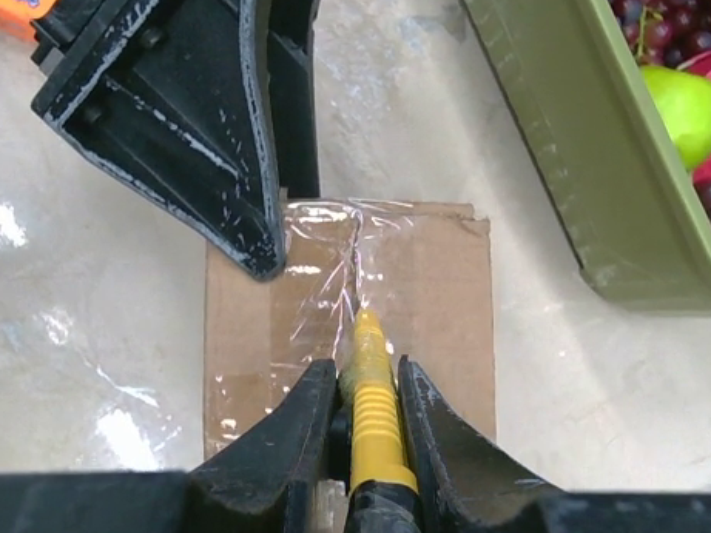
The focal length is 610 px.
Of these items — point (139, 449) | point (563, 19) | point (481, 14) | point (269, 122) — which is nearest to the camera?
point (269, 122)

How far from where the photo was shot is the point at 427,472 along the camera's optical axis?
8.4cm

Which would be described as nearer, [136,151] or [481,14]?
[136,151]

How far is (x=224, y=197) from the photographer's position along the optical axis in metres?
0.197

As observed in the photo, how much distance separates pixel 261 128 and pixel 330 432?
109 mm

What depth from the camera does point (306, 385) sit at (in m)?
0.123

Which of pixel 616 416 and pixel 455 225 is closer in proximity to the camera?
pixel 455 225

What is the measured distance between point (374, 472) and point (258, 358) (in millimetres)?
120

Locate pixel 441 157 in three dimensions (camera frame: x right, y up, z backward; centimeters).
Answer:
(6.5, 8.1, -45.9)

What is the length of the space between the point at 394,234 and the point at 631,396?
13.09 inches

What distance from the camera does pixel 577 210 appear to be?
418 millimetres

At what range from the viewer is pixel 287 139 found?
0.820 ft

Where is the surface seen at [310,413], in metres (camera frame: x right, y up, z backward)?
(-0.008, -0.026, -0.106)

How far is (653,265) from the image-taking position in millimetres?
356

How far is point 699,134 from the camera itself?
13.44 inches

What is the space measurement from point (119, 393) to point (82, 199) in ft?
0.438

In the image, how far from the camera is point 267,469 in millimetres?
81

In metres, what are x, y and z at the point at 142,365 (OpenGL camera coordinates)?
(-0.143, -0.067, -0.408)

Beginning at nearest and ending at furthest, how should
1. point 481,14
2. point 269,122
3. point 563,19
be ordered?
point 269,122 → point 563,19 → point 481,14

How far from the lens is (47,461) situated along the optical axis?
39.2 cm

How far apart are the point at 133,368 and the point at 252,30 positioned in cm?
29.8

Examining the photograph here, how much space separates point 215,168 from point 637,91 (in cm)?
22.1

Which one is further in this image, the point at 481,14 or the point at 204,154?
the point at 481,14
